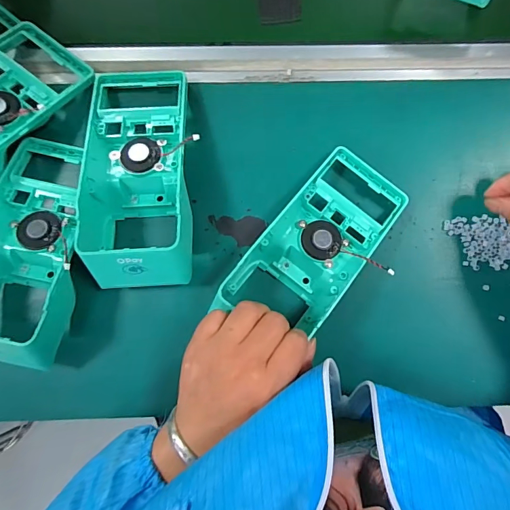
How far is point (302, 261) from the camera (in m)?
0.325
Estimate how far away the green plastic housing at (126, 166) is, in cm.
33.1
